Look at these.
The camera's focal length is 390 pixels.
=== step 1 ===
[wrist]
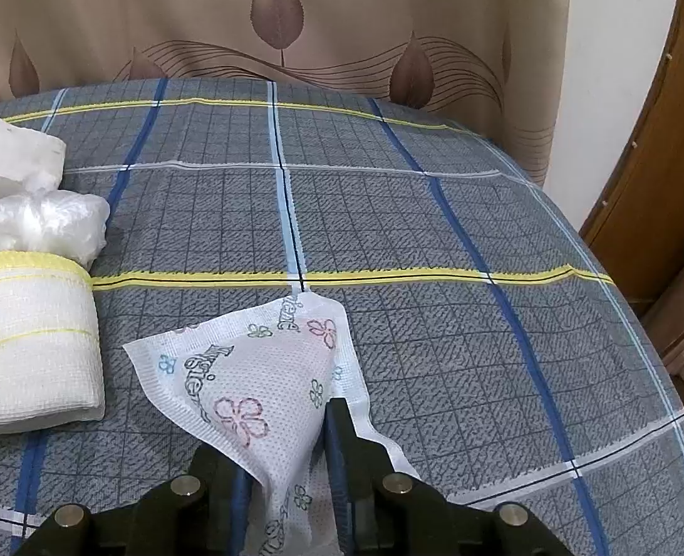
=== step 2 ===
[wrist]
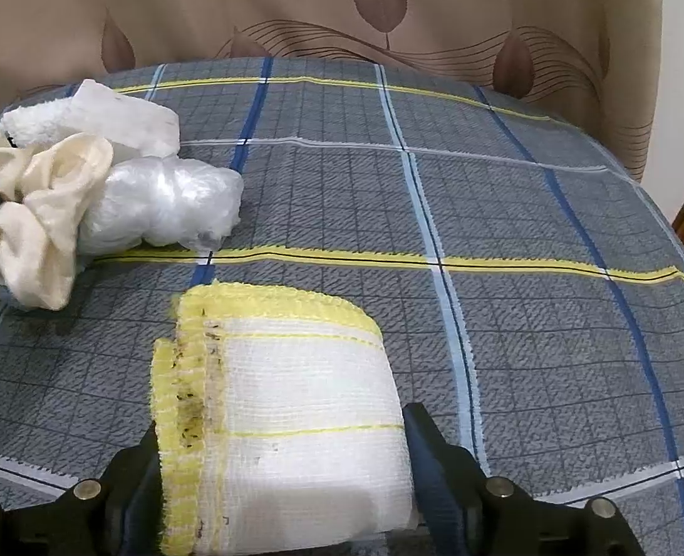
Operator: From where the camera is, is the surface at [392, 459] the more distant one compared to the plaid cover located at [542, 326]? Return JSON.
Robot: {"value": false}
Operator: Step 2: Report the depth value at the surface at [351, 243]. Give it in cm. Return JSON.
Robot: {"value_cm": 17.6}
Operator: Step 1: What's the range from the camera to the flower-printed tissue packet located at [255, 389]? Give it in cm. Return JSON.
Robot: {"value_cm": 9.9}
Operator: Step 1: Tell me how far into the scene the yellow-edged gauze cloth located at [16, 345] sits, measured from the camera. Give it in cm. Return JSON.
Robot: {"value_cm": 9.3}
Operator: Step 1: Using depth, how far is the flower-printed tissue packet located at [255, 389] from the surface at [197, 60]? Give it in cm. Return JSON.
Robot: {"value_cm": 35.6}
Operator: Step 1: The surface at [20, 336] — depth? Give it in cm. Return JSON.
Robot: {"value_cm": 9.5}
